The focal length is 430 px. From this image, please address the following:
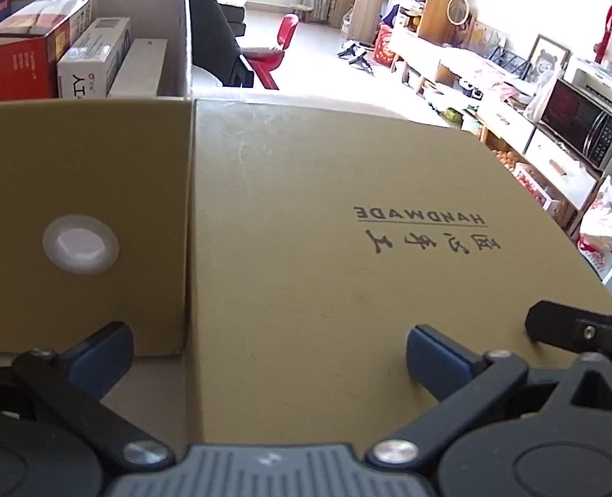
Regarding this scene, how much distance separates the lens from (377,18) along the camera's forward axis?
12.310ft

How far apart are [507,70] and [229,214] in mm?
2740

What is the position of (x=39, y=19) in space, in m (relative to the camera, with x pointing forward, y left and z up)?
(0.200, 0.163, 0.141)

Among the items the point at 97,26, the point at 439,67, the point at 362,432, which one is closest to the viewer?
the point at 362,432

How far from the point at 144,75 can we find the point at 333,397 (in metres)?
0.22

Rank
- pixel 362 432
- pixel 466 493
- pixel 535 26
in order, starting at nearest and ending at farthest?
pixel 466 493, pixel 362 432, pixel 535 26

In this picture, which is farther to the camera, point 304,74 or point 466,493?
point 304,74

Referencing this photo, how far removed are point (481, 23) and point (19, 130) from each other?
10.450 feet

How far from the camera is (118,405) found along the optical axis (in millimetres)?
158

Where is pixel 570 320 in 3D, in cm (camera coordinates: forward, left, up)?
(15.3, -11.1, -3.1)

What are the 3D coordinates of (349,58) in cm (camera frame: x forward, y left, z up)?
(331.7, -38.5, 157.1)

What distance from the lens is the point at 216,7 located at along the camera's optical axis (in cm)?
85.0

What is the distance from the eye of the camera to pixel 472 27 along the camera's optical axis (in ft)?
8.65

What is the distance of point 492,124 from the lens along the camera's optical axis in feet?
7.24

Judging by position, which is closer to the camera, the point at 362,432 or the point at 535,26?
the point at 362,432

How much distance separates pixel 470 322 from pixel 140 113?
0.15 m

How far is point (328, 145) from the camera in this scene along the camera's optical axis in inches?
10.51

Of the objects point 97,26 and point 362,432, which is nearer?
point 362,432

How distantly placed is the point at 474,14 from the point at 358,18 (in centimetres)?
148.8

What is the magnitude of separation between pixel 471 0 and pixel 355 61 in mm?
1105

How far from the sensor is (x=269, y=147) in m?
0.25

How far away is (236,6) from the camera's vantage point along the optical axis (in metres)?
2.58

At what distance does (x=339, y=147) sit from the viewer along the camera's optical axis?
0.879ft
